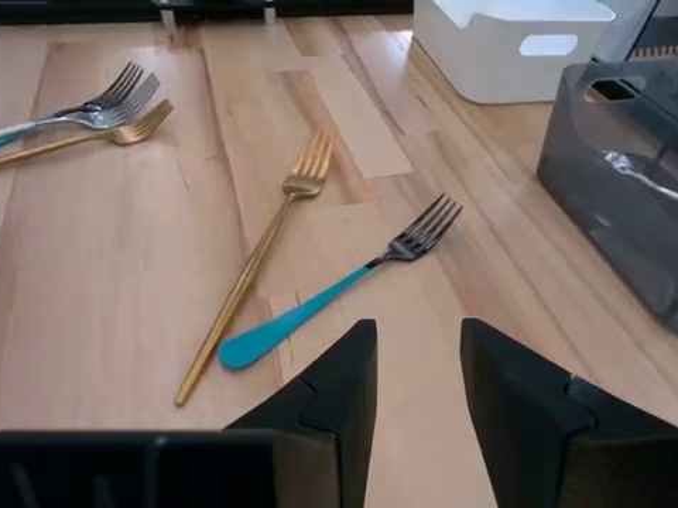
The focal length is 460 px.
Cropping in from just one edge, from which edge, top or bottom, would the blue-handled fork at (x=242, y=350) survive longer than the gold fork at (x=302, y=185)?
top
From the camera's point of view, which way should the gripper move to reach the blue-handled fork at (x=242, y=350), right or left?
left
